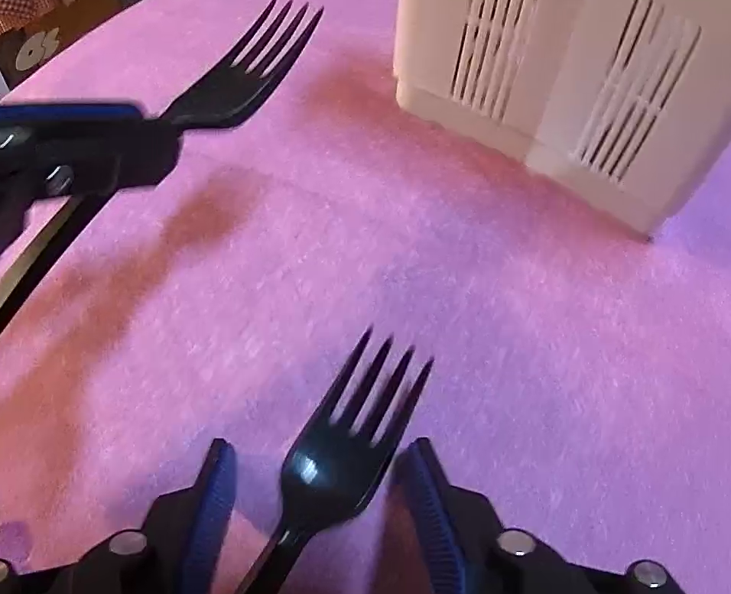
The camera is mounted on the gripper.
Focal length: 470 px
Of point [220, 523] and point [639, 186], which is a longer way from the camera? Point [639, 186].
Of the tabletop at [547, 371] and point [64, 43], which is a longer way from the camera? Point [64, 43].
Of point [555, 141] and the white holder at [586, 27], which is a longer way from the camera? Point [555, 141].
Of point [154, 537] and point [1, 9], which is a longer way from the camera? Point [1, 9].
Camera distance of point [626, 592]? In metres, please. 0.062 m.
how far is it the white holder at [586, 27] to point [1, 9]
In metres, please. 1.169 m.
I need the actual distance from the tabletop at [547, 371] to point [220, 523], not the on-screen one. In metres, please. 0.108 m.
